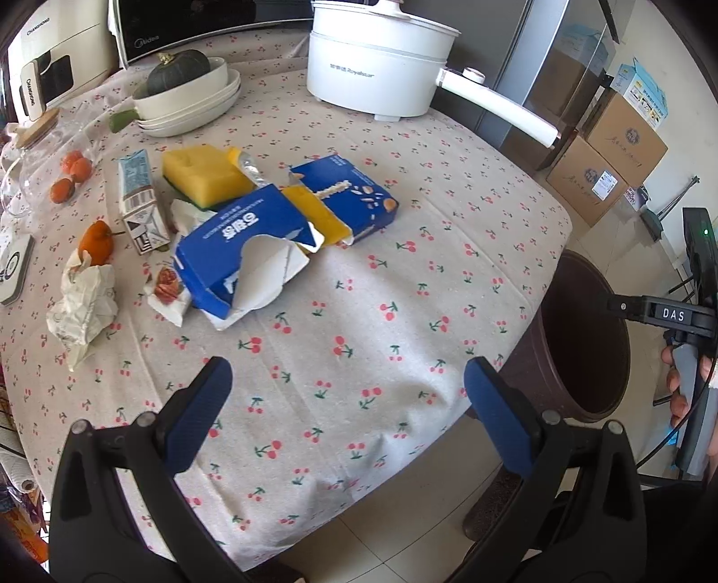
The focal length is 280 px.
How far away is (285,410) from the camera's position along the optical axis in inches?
6.58

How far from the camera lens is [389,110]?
1.141 feet

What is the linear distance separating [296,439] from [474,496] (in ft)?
1.631

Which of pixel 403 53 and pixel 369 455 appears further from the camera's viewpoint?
pixel 403 53

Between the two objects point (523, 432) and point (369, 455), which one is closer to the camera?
point (523, 432)

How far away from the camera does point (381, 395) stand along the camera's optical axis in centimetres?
17.9

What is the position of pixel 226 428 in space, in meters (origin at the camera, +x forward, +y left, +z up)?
(0.153, 0.081, -0.098)

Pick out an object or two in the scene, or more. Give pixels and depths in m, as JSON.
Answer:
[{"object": "small milk carton", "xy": [139, 202], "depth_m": 0.168}, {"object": "small snack wrapper", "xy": [168, 296], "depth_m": 0.181}, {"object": "yellow sponge", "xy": [204, 173], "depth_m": 0.208}, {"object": "white electric pot", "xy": [382, 58], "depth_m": 0.274}, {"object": "torn blue carton", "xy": [245, 256], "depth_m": 0.179}]

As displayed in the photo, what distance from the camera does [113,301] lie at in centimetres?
16.5

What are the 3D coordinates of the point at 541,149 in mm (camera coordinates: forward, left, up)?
(715, -691, 471)

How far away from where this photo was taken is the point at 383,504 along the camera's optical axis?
0.374 meters

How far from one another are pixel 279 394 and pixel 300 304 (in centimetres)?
7.0

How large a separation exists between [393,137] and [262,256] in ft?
0.876

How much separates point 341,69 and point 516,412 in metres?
0.412

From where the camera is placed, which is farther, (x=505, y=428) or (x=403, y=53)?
(x=403, y=53)

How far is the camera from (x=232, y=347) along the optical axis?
183 millimetres

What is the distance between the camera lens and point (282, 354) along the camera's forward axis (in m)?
0.186

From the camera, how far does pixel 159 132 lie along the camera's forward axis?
0.270m
